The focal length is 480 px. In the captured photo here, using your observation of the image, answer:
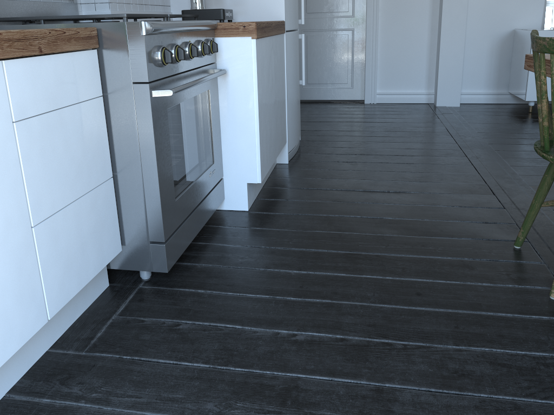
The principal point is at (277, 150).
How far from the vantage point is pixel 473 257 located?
5.89ft

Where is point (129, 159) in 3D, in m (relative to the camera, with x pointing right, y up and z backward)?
(-0.48, -0.03, -1.54)

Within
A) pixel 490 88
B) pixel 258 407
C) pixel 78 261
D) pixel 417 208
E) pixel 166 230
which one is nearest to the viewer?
pixel 258 407

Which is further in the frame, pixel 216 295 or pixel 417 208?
pixel 417 208

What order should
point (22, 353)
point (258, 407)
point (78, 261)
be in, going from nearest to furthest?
point (258, 407)
point (22, 353)
point (78, 261)

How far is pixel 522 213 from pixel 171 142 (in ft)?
5.24

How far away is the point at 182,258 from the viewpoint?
186cm

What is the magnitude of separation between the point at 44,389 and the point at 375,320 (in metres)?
0.92

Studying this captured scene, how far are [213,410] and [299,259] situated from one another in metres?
0.76

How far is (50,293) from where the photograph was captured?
1.25 metres

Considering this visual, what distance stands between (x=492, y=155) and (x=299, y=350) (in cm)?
225

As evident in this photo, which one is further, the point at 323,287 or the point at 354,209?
the point at 354,209

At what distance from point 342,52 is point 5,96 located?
4265 mm

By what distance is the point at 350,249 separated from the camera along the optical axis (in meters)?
1.89

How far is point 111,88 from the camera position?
1.48 m

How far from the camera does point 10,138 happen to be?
43.1 inches

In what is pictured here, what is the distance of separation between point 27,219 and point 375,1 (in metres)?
4.28

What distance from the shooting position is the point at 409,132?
147 inches

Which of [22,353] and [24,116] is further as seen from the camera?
[22,353]

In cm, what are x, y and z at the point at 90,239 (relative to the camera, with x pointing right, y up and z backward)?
(-56, -27, -143)

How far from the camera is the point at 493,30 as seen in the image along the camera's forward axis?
4.67 meters

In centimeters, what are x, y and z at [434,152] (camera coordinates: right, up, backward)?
(105, -1, -318)

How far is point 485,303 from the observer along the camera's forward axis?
59.4 inches
